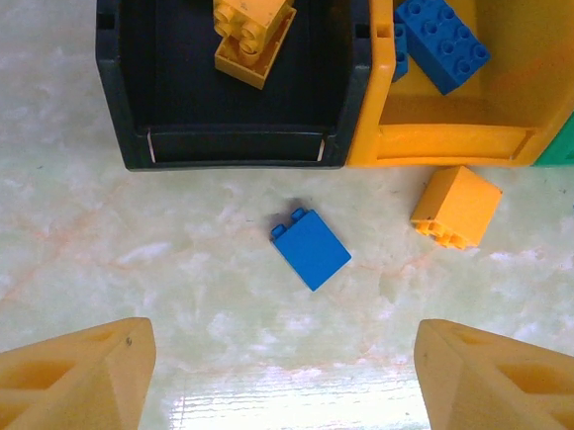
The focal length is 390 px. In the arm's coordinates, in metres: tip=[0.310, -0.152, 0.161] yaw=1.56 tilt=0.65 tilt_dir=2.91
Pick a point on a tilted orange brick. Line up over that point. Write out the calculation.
Tilted orange brick: at (455, 208)
Going straight down, the gripper lands at: (245, 268)
Offset right in the picture: about 0.122 m
Offset up in the picture: about 0.037 m
Picture right, in the arm's axes = (cos(yaw), sin(yaw)) = (cos(1.56), sin(1.56)) = (0.011, 1.000)
Picture up, in the arm's axes = (-sin(yaw), cos(yaw)) = (-1.000, 0.011)
Move = offset right * picture right + offset up * picture up = 0.122 * (0.011, 1.000) + 0.037 * (-1.000, 0.011) = (-0.036, 0.122) m
Goal = tip + move = (0.310, -0.152) + (-0.036, 0.122) = (0.274, -0.030) m
Length of the move = sqrt((-0.036)^2 + 0.122^2) = 0.127 m
Lined up already (within 0.02 m)? 0.127 >= 0.02, so no
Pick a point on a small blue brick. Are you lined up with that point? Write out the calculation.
Small blue brick: at (311, 249)
Going straight down, the gripper lands at: (245, 268)
Offset right in the picture: about 0.038 m
Offset up in the picture: about 0.012 m
Picture right, in the arm's axes = (cos(yaw), sin(yaw)) = (cos(1.56), sin(1.56)) = (0.011, 1.000)
Picture up, in the arm's axes = (-sin(yaw), cos(yaw)) = (-1.000, 0.011)
Move = offset right * picture right + offset up * picture up = 0.038 * (0.011, 1.000) + 0.012 * (-1.000, 0.011) = (-0.012, 0.038) m
Goal = tip + move = (0.310, -0.152) + (-0.012, 0.038) = (0.298, -0.114) m
Length of the move = sqrt((-0.012)^2 + 0.038^2) = 0.040 m
Lined up (within 0.02 m)? 0.040 >= 0.02, so no
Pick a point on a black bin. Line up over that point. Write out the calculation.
Black bin: at (112, 74)
Going straight down, the gripper lands at: (245, 268)
Offset right in the picture: about -0.064 m
Offset up in the picture: about 0.087 m
Picture right, in the arm's axes = (cos(yaw), sin(yaw)) = (cos(1.56), sin(1.56)) = (0.011, 1.000)
Picture up, in the arm's axes = (-sin(yaw), cos(yaw)) = (-1.000, 0.011)
Move = offset right * picture right + offset up * picture up = -0.064 * (0.011, 1.000) + 0.087 * (-1.000, 0.011) = (-0.088, -0.063) m
Goal = tip + move = (0.310, -0.152) + (-0.088, -0.063) = (0.222, -0.215) m
Length of the move = sqrt((-0.088)^2 + (-0.063)^2) = 0.108 m
Lined up already (within 0.02 m)? 0.108 >= 0.02, so no
